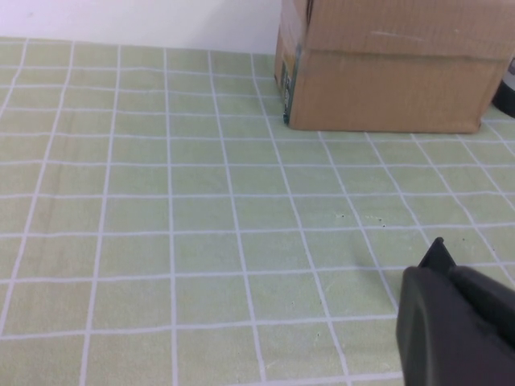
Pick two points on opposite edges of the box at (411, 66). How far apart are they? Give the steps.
True size ≈ 22.1 cm
Opposite edges: (275, 66), (507, 66)
Apparent size = 507 - 275 = 232 px
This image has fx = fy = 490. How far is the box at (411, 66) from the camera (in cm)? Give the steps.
Distance from the camera = focal length * true size / apparent size = 490 * 22.1 / 232 = 46.7 cm
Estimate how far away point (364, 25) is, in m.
0.41
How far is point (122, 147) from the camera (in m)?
0.43
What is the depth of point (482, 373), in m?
0.07
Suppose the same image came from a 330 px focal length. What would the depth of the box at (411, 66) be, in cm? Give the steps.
Distance from the camera = focal length * true size / apparent size = 330 * 22.1 / 232 = 31.4 cm
